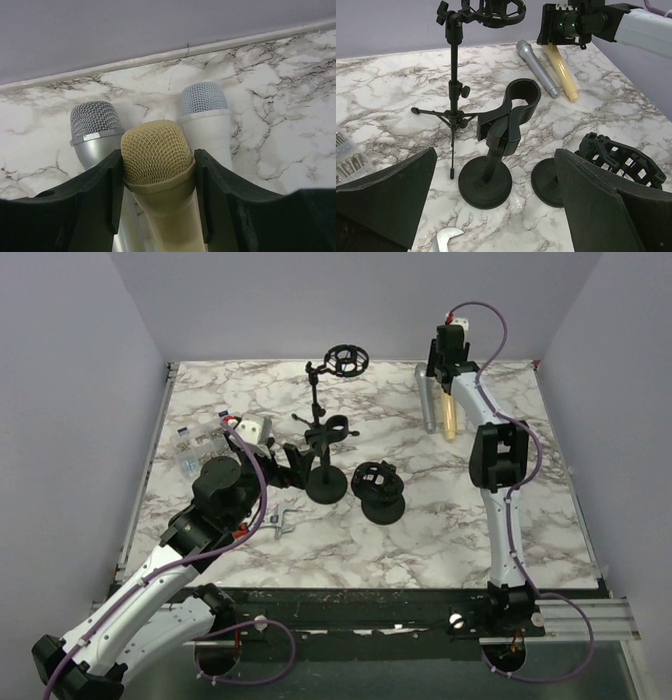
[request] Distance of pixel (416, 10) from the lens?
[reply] Looks like 52.8 centimeters.
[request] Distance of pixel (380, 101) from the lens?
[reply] Looks like 48.3 centimeters.
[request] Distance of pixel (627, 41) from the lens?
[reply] Looks like 37.9 centimeters.
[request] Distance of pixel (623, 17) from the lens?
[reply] Looks like 36.7 centimeters.
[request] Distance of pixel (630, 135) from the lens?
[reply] Looks like 58.7 centimeters.
